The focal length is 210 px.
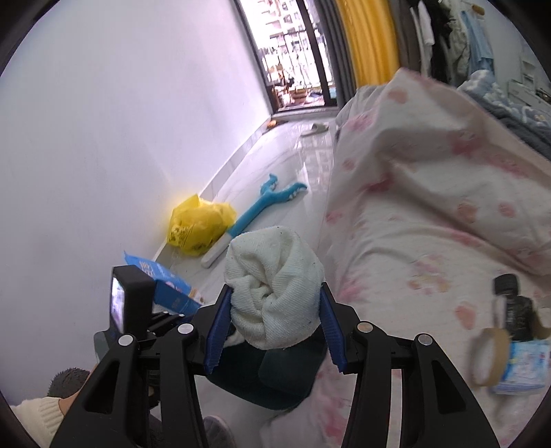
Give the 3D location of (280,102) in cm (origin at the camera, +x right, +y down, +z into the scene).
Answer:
(6.3, -152.0, 215.5)

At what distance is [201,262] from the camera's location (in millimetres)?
885

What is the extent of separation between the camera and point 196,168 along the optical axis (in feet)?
3.70

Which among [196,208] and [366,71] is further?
[366,71]

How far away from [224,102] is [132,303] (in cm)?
154.2

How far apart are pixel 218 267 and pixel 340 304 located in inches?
33.12

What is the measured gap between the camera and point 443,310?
14.9 centimetres

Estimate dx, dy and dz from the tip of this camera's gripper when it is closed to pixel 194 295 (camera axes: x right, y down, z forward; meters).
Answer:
(-0.295, 0.194, 0.585)

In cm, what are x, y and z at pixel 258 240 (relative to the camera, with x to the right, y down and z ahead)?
(-0.9, 0.4, 11.2)

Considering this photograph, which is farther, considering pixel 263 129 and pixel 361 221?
pixel 263 129

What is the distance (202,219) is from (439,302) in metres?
0.90

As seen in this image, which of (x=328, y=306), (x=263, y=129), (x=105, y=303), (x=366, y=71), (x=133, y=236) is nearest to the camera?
(x=328, y=306)

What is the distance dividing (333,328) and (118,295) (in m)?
0.17

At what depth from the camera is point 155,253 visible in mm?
893

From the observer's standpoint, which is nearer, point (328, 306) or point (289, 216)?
point (328, 306)

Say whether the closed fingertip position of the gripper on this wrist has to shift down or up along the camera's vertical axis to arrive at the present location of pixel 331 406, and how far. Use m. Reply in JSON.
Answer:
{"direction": "down", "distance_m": 0.135}

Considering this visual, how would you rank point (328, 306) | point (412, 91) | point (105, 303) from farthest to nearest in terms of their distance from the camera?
point (105, 303)
point (412, 91)
point (328, 306)

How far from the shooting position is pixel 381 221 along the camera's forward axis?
0.872ft

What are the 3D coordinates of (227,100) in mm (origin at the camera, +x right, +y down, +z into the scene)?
(-353, -978, 1319)

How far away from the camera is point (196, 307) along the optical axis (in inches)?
27.13

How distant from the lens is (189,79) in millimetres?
944

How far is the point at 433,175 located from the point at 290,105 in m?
2.41

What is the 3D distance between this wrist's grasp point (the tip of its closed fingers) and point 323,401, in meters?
0.16

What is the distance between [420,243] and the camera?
21.0 centimetres

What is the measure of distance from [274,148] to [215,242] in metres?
0.96

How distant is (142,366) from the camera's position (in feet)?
0.19

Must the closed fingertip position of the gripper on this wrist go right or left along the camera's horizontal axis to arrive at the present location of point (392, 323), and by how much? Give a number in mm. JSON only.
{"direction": "right", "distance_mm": 114}
